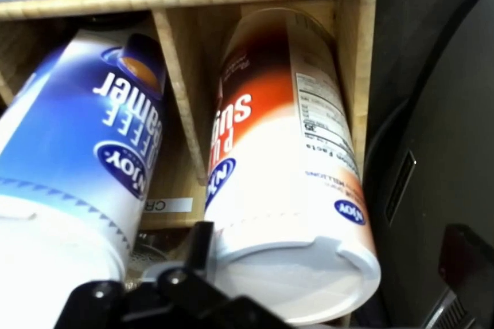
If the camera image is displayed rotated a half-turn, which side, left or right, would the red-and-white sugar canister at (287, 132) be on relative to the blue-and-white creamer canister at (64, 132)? left
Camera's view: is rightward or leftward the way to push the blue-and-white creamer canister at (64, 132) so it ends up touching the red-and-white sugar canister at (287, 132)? rightward
